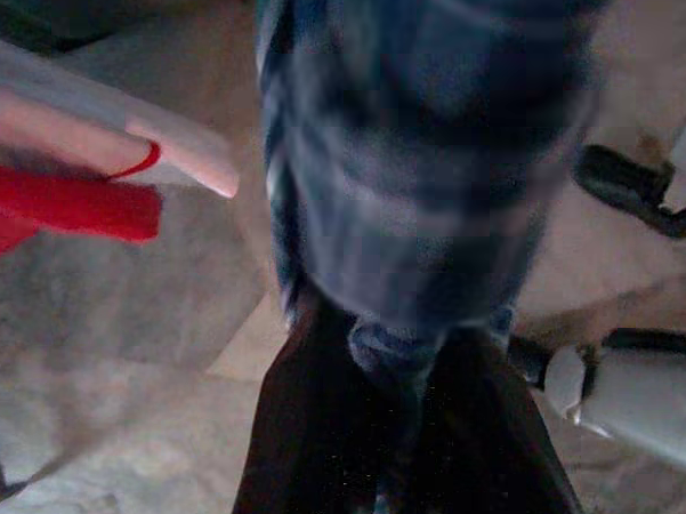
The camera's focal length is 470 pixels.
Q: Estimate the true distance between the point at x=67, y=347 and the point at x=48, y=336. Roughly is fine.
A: I'd say 0.05 meters.
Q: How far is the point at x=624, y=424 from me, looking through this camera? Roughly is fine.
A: Maybe 0.34 meters.
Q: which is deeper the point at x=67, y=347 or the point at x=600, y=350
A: The farther one is the point at x=67, y=347.
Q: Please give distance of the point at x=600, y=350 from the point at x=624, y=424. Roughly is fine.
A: Straight line: 0.07 meters.
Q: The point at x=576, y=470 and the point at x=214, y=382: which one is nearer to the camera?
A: Pretty sure it's the point at x=576, y=470.
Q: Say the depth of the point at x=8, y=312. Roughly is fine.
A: Its depth is about 0.83 meters.
